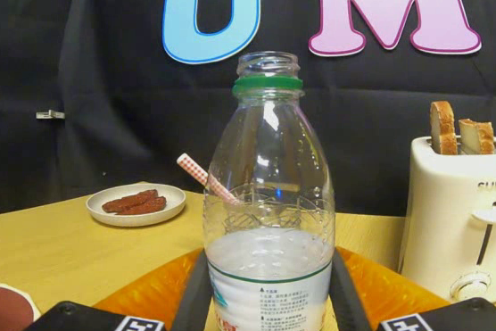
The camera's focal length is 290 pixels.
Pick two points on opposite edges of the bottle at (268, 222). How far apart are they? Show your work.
Physical size ≈ 5.4 cm
Endpoints: (202, 222), (334, 222)
Size in pixels = 334 - 202 = 132 px
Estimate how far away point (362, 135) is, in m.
0.531
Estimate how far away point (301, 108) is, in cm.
57.7
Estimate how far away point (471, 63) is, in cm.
43.6
